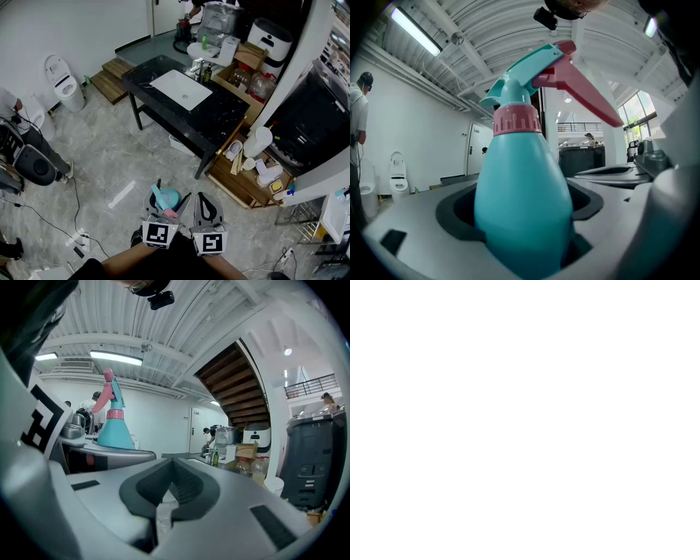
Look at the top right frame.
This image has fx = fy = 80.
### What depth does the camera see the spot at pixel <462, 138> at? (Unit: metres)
Roughly 2.452 m

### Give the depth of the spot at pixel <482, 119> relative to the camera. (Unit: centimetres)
Roughly 338.2 cm

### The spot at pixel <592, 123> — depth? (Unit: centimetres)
Roughly 603.7 cm

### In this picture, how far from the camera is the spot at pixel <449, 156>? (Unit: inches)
Roughly 77.5 in

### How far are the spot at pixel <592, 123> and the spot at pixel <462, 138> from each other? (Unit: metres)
Roughly 8.927 m

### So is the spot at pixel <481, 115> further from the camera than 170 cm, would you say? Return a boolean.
True

